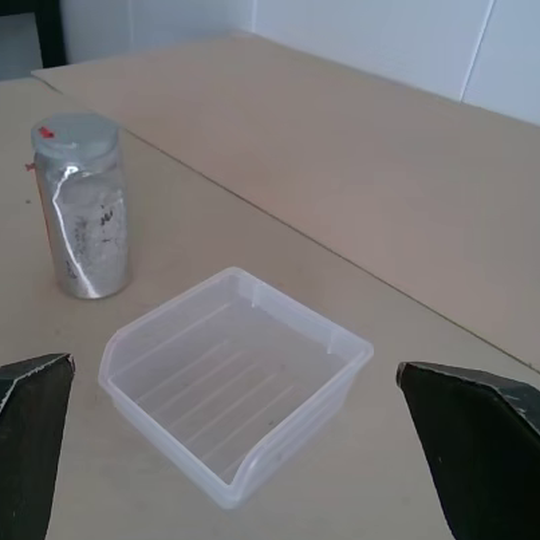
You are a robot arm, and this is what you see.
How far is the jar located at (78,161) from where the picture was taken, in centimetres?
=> approximately 30.5 cm
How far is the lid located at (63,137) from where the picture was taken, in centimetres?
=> approximately 31.0 cm
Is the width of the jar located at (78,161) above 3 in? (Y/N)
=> N
